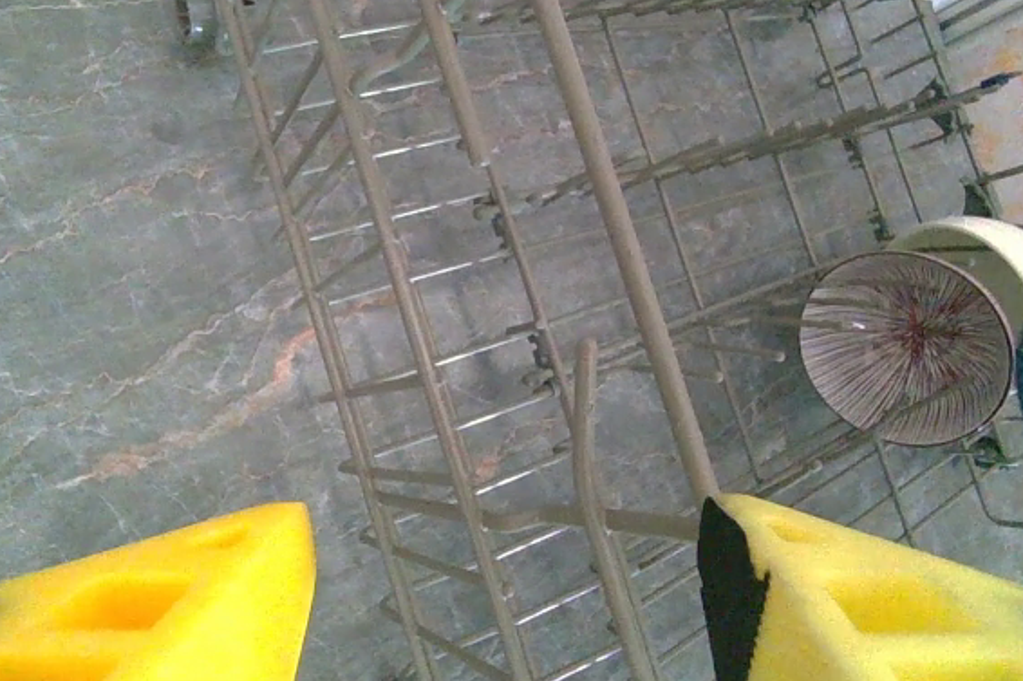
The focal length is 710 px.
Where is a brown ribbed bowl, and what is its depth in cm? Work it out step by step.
Pixel: (908, 349)
Edges: (907, 251), (907, 443)
Apparent span = 443 - 251 = 192 px
Real span ~ 11.0 cm
Distance from the camera = focal length * real span / apparent span = 710 * 11.0 / 192 = 40.7 cm
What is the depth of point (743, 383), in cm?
45.7
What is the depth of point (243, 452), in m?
0.310
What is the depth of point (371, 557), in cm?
32.5
